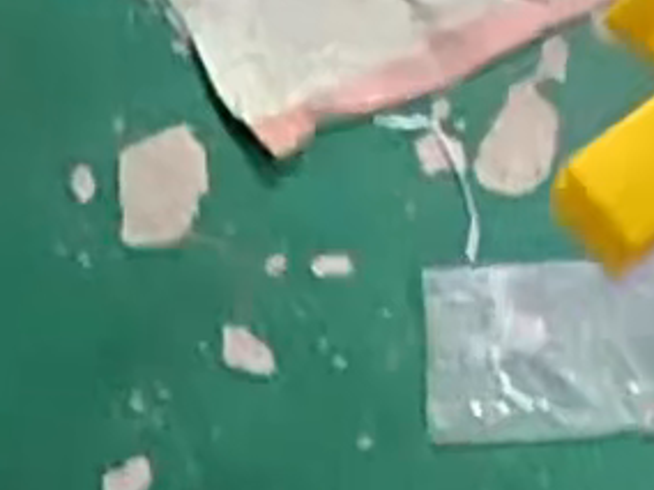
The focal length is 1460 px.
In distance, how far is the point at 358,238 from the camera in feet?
4.50

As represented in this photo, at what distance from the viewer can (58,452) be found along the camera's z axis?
1.34 meters

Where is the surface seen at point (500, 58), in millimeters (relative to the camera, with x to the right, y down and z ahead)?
(170, -183, 1426)

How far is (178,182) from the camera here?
1411 mm

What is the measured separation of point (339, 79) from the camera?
56.16 inches

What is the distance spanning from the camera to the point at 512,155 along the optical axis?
138.9 centimetres

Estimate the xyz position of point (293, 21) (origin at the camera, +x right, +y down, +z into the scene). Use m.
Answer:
(-0.033, -0.224, 1.479)

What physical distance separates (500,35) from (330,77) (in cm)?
17.3

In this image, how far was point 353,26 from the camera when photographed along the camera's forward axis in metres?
1.48

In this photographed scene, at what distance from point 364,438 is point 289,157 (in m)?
0.29

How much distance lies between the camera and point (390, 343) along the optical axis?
1339mm

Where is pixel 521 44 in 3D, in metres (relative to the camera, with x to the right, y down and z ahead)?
(0.191, -0.197, 1.431)

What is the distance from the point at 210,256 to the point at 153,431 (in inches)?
6.99

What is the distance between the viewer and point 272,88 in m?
1.45

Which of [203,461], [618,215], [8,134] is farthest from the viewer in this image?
[8,134]

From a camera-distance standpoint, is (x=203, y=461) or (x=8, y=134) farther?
(x=8, y=134)

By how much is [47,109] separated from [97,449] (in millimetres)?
353

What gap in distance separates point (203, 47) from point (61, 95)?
0.15 meters

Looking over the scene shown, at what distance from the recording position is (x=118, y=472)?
1.32 meters

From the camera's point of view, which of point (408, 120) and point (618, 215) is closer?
point (618, 215)

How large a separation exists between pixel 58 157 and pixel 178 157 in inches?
4.63

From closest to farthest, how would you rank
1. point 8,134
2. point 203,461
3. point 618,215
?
point 618,215 → point 203,461 → point 8,134
